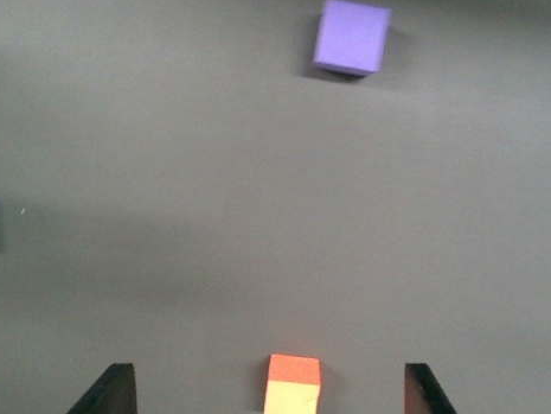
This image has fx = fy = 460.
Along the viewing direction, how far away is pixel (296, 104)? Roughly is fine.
53 cm
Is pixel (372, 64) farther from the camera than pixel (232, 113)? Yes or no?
no
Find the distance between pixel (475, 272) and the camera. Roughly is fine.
55 cm
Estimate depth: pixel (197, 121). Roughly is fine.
54 cm
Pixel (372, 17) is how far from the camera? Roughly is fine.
45 cm
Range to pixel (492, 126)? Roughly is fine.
52 cm
